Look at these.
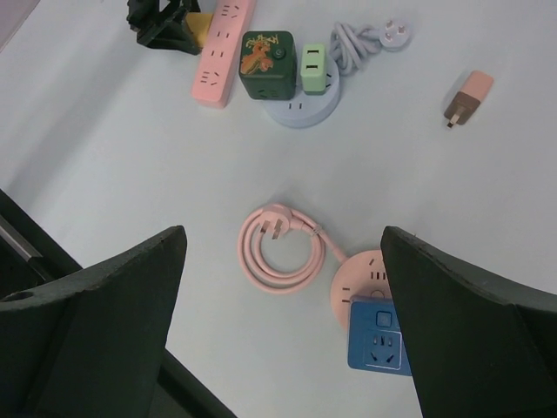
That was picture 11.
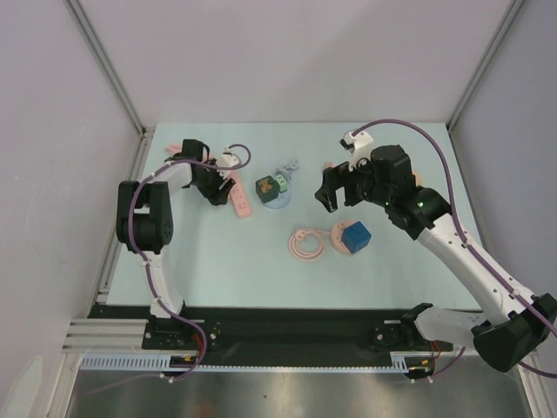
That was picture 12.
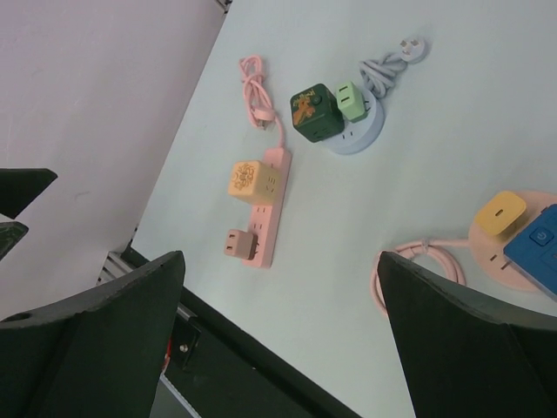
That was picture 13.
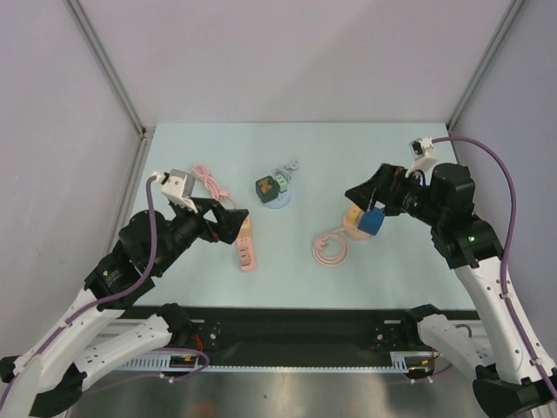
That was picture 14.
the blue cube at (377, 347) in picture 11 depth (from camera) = 0.29 m.
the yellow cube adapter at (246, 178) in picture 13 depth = 0.52 m.
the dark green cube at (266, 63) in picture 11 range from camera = 0.37 m.
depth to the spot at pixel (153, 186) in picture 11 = 0.46 m.
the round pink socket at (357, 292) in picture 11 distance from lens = 0.37 m.
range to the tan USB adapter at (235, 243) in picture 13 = 0.52 m.
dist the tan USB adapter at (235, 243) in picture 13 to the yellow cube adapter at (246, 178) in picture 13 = 0.10 m.
